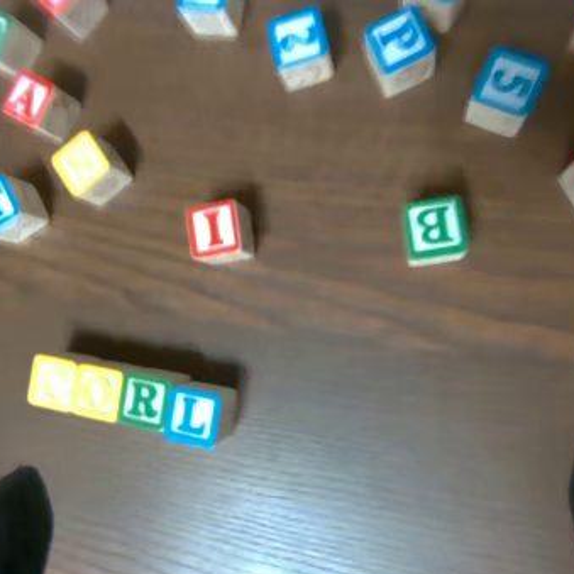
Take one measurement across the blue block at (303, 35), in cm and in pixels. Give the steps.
Real span: about 3.0 cm
Opposite edges: (271, 45), (324, 30)
Span in pixels = sqrt((324 - 271)^2 + (45 - 30)^2) = 55 px
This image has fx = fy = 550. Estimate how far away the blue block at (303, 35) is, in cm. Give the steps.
Depth = focal length * real span / span in pixels = 550 * 3.0 / 55 = 30.0 cm
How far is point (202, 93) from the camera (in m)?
0.346
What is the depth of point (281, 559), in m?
0.323
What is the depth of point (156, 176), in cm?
35.0
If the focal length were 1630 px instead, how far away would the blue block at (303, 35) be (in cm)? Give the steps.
Depth = focal length * real span / span in pixels = 1630 * 3.0 / 55 = 88.9 cm
